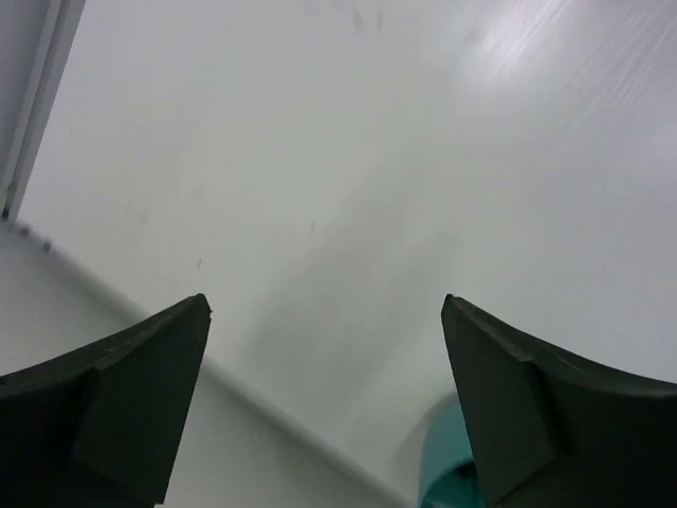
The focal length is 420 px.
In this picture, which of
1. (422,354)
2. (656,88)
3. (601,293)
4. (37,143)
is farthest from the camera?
(37,143)

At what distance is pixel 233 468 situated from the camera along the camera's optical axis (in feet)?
1.471

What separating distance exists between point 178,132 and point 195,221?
8.2 centimetres

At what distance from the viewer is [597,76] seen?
0.945ft

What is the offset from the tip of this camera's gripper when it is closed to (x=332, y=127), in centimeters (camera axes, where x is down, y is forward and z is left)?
(-12.3, 19.1, 0.1)

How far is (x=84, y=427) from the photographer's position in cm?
7.8

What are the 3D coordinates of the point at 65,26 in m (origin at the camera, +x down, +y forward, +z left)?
(-0.203, 0.366, 0.247)

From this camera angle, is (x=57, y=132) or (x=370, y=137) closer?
(x=370, y=137)

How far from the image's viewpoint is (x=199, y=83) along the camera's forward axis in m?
0.355

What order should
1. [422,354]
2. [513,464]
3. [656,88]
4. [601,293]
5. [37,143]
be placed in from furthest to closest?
[37,143]
[422,354]
[601,293]
[656,88]
[513,464]

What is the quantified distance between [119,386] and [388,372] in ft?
1.072

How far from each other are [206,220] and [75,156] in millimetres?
149

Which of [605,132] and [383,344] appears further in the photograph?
[383,344]

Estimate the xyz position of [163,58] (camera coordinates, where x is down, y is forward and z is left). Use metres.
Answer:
(-0.169, 0.355, 0.155)

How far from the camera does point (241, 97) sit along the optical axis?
350 millimetres

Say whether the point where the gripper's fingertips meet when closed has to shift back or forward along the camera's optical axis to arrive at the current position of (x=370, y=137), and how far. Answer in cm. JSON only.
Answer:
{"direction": "forward", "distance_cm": 18.6}

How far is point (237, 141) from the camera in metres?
0.362

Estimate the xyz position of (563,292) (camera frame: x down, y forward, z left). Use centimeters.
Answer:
(3.1, 33.5, -18.0)

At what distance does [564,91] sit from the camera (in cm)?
29.5

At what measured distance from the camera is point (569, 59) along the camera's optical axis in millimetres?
289

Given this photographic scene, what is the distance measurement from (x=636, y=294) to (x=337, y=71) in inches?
11.57

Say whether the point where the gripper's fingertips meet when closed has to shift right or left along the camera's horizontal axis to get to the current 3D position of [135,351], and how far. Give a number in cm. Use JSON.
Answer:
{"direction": "left", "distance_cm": 4.2}

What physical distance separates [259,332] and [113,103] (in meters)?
0.254

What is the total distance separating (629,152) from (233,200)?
319 mm

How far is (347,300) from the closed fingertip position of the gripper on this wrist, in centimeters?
23.3

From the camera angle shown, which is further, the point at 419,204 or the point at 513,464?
the point at 419,204

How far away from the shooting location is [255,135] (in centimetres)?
35.7
